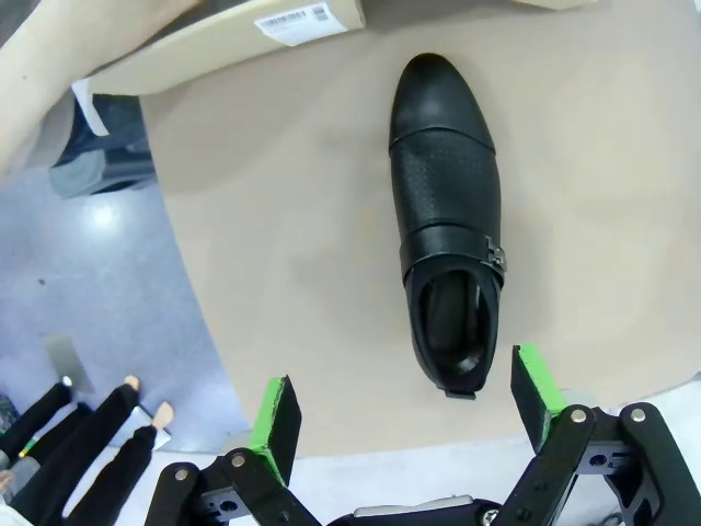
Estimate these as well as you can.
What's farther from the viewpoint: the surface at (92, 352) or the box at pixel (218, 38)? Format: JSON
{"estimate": "surface at (92, 352)"}
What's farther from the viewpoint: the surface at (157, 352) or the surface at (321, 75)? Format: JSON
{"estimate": "surface at (157, 352)"}
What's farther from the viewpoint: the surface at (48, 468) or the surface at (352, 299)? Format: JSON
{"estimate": "surface at (48, 468)"}
